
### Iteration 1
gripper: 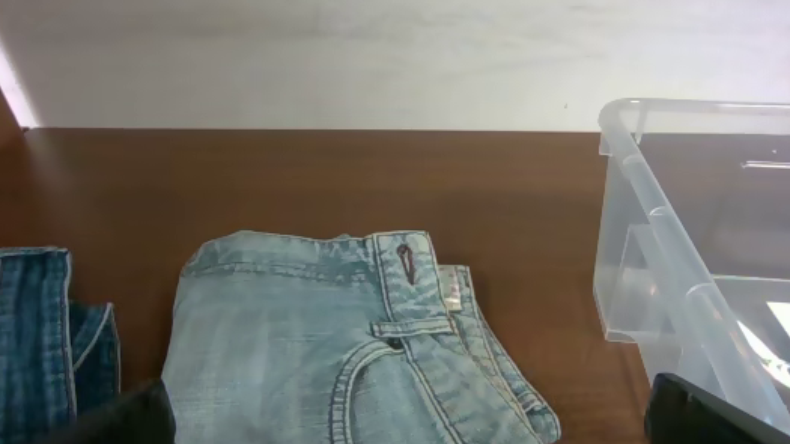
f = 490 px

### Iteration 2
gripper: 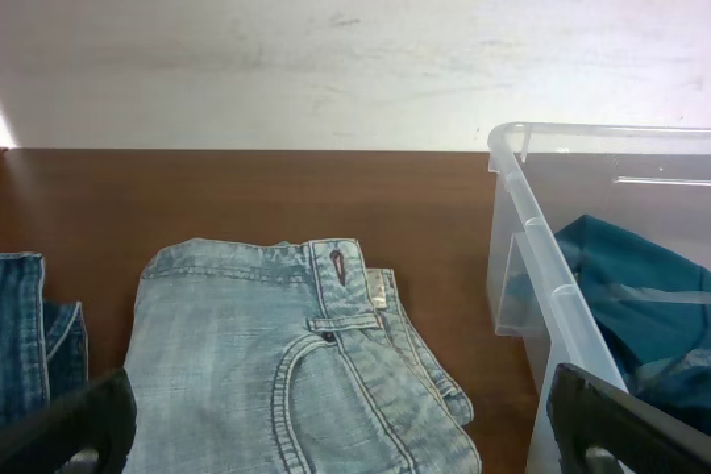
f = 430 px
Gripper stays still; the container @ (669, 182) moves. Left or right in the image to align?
left

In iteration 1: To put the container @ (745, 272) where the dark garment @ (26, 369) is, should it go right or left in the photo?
left

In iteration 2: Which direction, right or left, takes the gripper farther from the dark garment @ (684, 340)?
left

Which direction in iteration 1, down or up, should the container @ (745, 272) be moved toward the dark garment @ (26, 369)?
down

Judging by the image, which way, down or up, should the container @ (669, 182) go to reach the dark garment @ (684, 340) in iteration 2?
down

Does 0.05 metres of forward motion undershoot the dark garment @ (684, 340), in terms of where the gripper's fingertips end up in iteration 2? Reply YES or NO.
YES

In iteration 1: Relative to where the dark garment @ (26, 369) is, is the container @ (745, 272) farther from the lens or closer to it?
farther

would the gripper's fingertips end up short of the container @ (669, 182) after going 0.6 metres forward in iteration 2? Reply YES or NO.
NO

